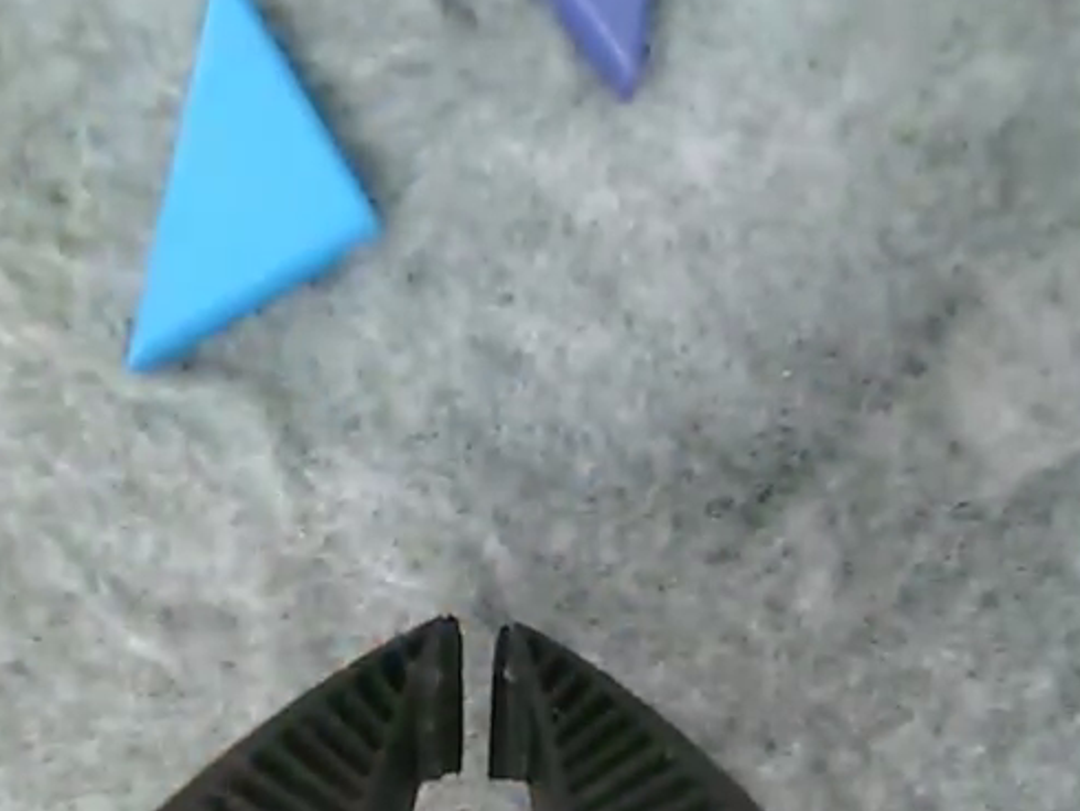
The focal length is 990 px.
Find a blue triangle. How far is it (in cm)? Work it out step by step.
Location: (241, 179)
Opposite edges: (170, 165), (374, 212)
Span in pixels = sqrt((374 - 170)^2 + (212 - 165)^2) = 209 px
Physical span ≈ 2.4 cm
Depth = focal length * physical span / span in pixels = 990 * 2.4 / 209 = 11.4 cm
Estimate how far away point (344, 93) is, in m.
0.125
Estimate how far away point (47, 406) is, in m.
0.127
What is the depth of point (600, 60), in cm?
12.3
